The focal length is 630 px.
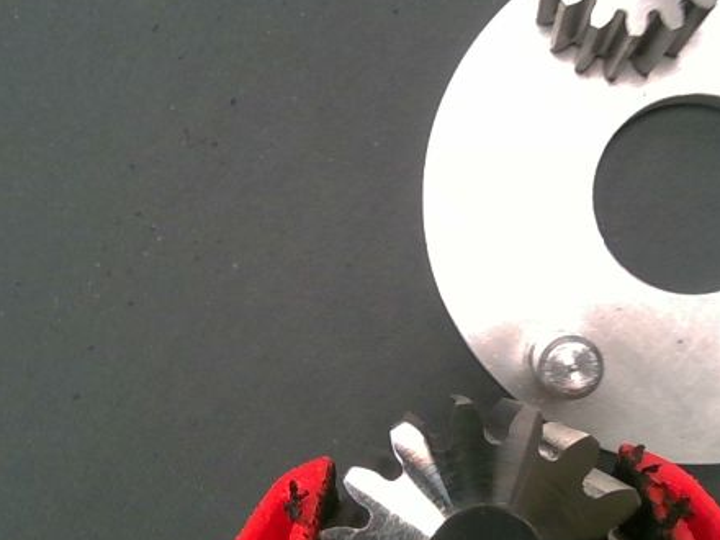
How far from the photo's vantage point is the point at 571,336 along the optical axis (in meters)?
0.153

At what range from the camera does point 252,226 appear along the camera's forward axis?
0.182 m

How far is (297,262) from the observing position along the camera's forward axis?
0.179 meters

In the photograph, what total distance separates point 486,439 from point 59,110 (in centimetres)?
17.0

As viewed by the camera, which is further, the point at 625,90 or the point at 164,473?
the point at 164,473

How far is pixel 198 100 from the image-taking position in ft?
0.615

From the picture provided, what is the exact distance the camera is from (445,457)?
79 millimetres

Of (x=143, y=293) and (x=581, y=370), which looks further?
(x=143, y=293)

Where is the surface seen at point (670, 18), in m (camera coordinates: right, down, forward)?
(0.067, -0.054, 0.132)

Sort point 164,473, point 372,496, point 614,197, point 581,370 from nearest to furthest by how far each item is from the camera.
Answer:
point 372,496 → point 581,370 → point 614,197 → point 164,473

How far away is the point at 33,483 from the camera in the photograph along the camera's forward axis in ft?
0.629

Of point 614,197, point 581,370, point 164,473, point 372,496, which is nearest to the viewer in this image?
point 372,496

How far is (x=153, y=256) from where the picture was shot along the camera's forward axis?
0.614 ft

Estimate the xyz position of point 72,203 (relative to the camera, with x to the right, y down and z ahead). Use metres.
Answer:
(-0.083, -0.019, 0.193)

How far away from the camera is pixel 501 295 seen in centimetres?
16.1

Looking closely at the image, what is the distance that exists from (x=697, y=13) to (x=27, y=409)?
0.207 m

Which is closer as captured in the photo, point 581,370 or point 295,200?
point 581,370

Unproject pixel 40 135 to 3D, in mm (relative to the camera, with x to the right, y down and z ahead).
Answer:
(-93, -39, 197)

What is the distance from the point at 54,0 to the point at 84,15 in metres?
0.011

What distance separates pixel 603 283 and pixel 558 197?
0.025m

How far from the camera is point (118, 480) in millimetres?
186

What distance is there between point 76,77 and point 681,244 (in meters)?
0.178

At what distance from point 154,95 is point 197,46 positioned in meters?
0.019
